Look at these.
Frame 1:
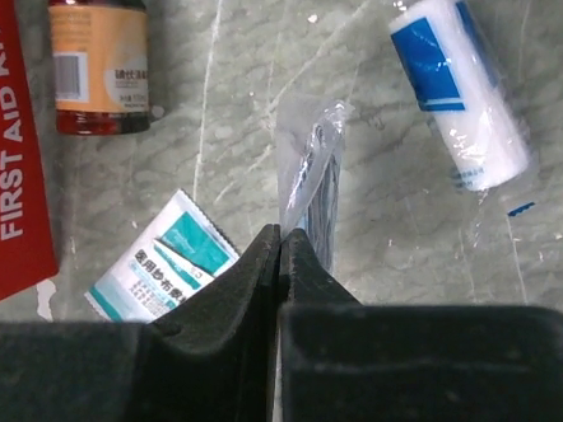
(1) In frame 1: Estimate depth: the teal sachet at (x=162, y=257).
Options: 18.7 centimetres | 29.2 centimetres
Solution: 29.2 centimetres
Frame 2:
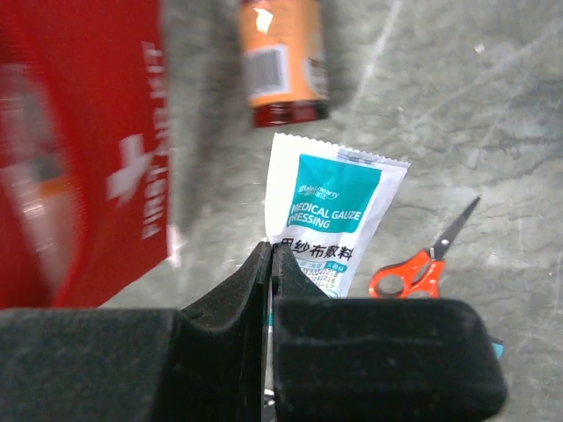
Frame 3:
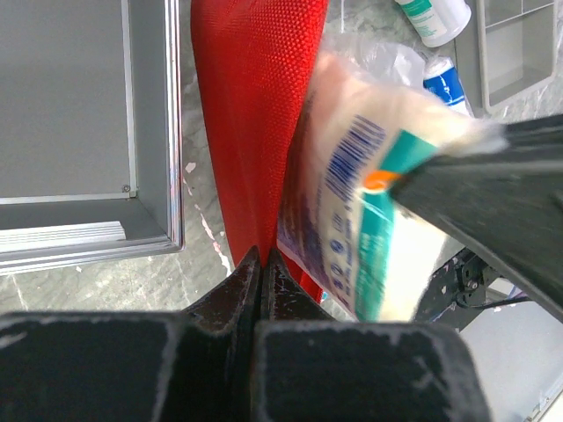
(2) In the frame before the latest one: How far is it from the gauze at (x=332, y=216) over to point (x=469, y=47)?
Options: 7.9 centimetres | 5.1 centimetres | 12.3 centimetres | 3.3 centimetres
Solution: 12.3 centimetres
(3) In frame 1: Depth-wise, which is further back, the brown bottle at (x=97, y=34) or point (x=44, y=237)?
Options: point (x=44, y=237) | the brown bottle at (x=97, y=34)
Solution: point (x=44, y=237)
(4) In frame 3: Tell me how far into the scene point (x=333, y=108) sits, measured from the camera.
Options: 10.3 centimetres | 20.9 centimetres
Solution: 10.3 centimetres
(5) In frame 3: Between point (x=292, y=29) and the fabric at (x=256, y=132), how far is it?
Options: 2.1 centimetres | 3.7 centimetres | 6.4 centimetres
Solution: 3.7 centimetres
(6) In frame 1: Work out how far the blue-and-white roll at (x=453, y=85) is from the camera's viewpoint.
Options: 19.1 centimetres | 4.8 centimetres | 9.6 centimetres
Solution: 19.1 centimetres
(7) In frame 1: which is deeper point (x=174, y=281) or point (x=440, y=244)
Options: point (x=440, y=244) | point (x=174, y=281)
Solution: point (x=174, y=281)
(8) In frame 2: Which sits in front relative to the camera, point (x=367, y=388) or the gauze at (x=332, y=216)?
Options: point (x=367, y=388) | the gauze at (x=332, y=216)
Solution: point (x=367, y=388)
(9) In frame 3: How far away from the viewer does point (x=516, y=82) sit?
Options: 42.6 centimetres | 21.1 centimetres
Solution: 42.6 centimetres
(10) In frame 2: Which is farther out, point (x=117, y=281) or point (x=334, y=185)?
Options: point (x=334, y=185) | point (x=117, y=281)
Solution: point (x=117, y=281)
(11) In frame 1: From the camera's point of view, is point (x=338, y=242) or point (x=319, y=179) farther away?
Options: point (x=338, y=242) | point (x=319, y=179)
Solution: point (x=338, y=242)
